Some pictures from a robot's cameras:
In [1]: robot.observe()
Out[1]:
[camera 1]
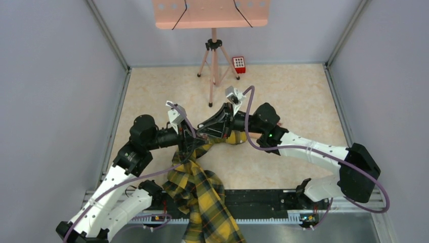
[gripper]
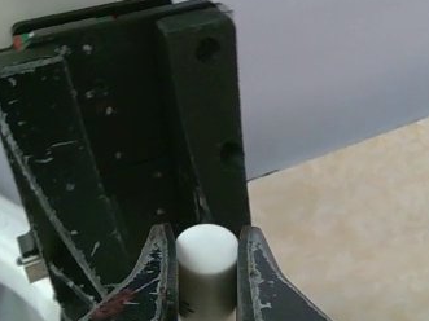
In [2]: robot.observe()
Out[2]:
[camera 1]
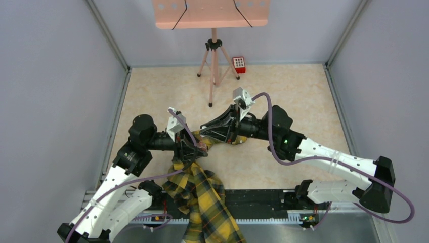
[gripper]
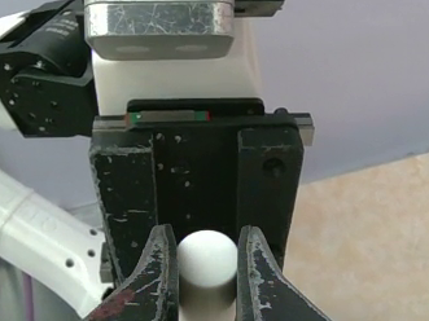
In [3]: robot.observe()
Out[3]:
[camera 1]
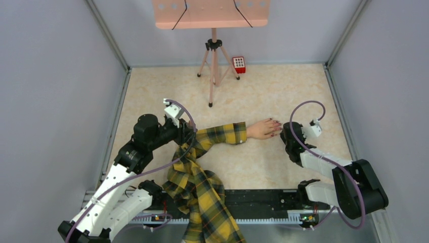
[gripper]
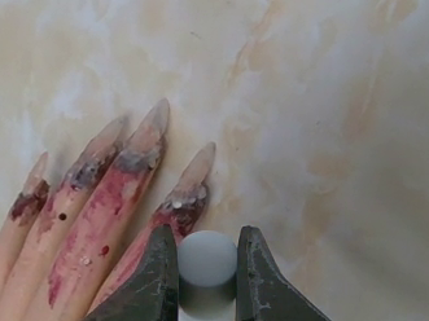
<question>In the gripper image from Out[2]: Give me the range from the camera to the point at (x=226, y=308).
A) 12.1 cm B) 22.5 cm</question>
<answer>A)</answer>
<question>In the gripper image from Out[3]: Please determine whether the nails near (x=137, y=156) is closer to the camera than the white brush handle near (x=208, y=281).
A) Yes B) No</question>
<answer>B)</answer>
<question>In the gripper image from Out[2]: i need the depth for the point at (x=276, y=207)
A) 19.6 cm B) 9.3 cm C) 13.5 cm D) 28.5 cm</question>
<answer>A)</answer>
